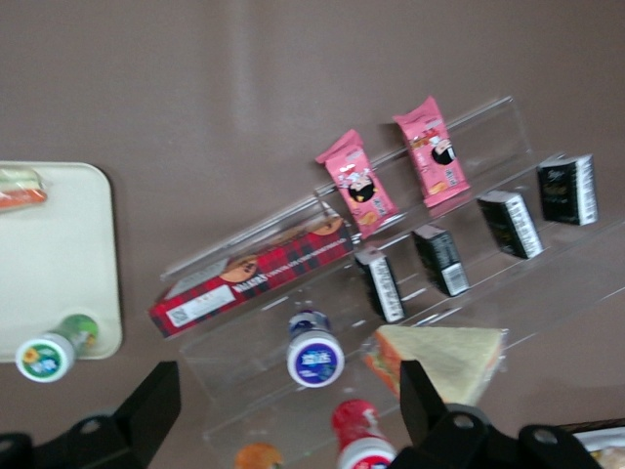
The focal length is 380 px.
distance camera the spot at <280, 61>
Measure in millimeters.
483
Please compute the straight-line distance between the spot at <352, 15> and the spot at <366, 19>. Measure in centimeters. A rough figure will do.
2
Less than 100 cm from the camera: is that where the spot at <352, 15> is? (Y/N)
Y
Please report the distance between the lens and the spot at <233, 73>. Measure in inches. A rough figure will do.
19
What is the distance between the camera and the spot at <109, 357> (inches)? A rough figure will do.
21
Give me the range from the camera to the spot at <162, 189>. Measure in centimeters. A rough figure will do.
50
